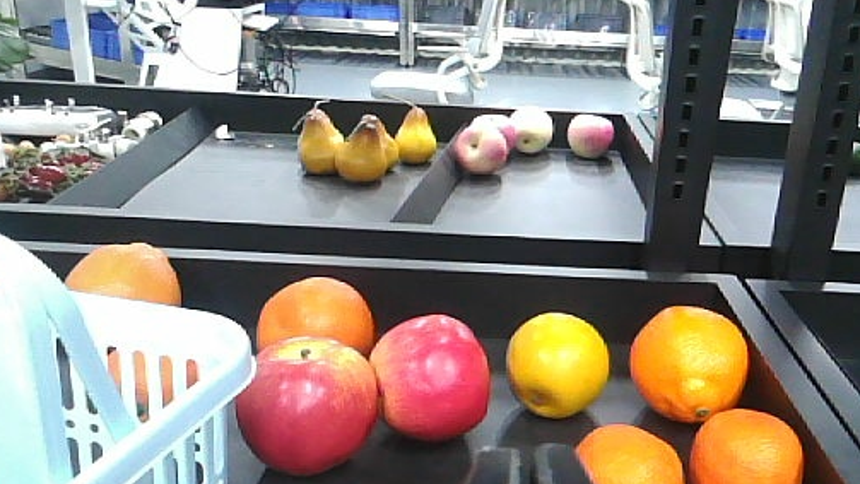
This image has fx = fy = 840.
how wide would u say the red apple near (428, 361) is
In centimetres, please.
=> 7.8 centimetres
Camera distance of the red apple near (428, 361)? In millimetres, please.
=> 587 millimetres
